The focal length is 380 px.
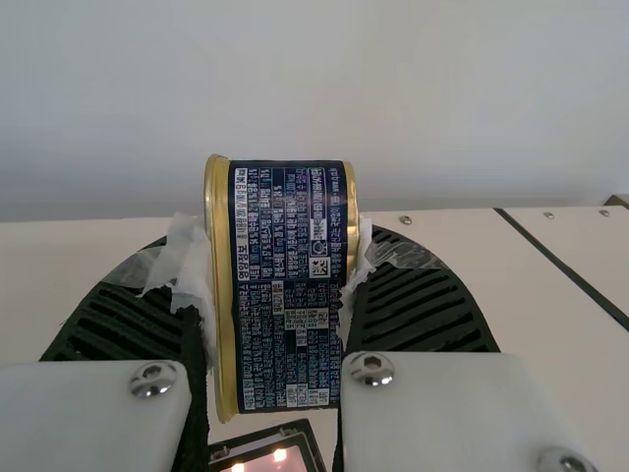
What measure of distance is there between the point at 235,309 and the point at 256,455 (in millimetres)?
147

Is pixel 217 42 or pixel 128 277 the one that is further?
pixel 217 42

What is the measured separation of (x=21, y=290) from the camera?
0.25m

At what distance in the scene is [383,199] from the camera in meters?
0.50

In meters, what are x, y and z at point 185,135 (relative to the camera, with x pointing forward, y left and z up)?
(0.357, 0.121, 0.088)

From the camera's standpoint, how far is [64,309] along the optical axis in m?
0.25

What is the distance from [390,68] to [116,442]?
40.0 centimetres

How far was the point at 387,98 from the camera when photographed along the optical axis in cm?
41.1

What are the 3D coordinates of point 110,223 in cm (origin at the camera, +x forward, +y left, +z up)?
(31.6, 16.9, 0.5)

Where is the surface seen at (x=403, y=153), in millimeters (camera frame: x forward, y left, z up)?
(466, -108, 92)

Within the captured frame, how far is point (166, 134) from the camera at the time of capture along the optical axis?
350 mm

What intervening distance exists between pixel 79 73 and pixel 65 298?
0.572 ft

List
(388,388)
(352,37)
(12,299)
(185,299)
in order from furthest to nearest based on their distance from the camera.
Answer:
(352,37), (12,299), (185,299), (388,388)

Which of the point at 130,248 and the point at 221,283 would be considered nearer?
the point at 221,283

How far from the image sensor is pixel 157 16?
0.961ft

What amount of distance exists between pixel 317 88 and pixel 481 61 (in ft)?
0.60

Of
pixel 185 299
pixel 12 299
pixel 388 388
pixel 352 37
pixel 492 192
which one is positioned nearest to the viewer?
pixel 388 388

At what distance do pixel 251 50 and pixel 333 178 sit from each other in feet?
0.88

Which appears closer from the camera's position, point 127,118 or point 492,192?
point 127,118

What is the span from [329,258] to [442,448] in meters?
0.06

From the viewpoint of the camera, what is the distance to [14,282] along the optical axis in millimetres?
252

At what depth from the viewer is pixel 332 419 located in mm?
242

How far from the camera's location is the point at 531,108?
47.4 centimetres
